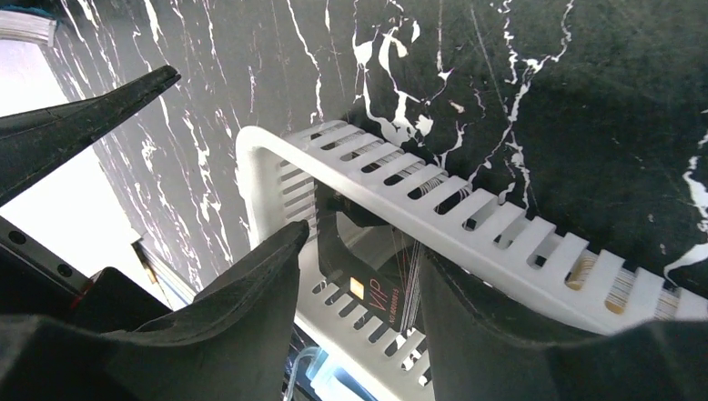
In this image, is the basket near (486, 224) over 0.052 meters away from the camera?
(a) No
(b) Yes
b
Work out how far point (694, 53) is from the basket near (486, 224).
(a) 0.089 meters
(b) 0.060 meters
b
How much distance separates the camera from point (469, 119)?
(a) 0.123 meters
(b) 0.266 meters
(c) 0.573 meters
a
